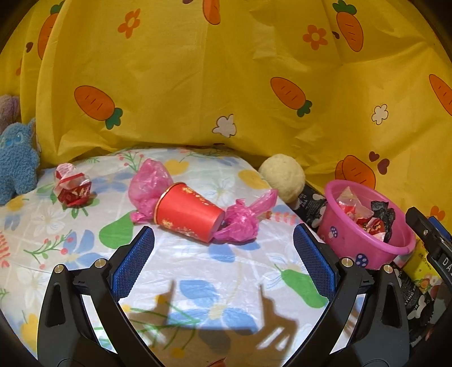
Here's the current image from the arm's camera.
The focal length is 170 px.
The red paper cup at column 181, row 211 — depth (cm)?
22.2 centimeters

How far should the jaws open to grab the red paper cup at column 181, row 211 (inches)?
2.4 inches

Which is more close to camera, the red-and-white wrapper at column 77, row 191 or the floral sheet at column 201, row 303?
the floral sheet

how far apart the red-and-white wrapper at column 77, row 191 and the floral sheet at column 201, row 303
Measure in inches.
10.8 inches

